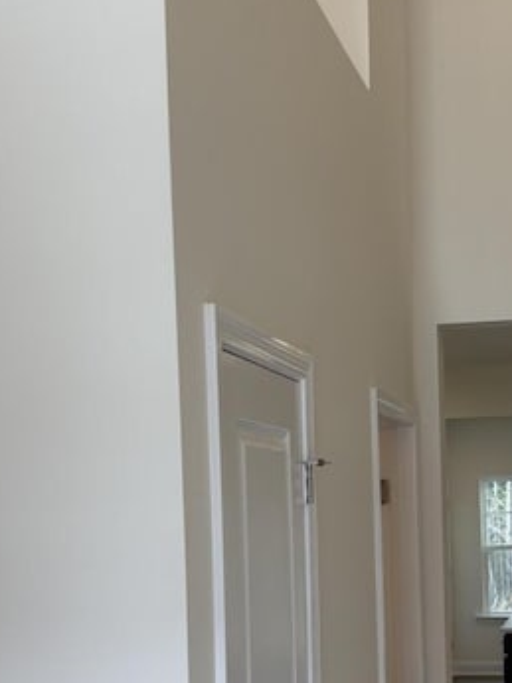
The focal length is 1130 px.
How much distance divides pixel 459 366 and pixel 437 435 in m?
5.63

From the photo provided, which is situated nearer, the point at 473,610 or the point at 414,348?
the point at 414,348

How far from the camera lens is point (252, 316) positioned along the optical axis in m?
2.13

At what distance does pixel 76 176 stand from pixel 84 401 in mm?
343

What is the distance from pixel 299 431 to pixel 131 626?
2.66 ft

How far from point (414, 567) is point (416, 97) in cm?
170

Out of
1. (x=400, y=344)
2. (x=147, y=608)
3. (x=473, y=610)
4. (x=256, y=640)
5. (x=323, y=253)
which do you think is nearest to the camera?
(x=147, y=608)

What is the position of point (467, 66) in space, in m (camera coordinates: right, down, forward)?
(0.77, -0.98, 4.22)

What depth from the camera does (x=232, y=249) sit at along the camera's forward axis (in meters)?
2.05

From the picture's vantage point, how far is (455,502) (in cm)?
1165

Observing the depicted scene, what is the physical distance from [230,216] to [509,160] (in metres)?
2.34

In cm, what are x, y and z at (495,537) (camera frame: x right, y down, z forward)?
(252, 206, 1162)

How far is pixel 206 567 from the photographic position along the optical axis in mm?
1812

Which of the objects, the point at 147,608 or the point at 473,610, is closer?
the point at 147,608

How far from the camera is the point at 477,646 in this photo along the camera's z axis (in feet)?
37.9

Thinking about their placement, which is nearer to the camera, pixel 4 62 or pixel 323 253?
pixel 4 62

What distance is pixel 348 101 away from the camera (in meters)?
3.15

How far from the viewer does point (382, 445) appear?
12.6 ft

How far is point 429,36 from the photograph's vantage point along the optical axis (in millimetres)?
4255

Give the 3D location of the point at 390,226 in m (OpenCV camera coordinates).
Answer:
(0.44, -0.37, 3.73)

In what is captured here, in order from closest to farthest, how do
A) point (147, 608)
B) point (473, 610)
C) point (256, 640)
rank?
1. point (147, 608)
2. point (256, 640)
3. point (473, 610)

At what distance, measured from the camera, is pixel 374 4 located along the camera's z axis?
3604 millimetres

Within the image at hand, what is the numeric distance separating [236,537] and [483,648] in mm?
10274
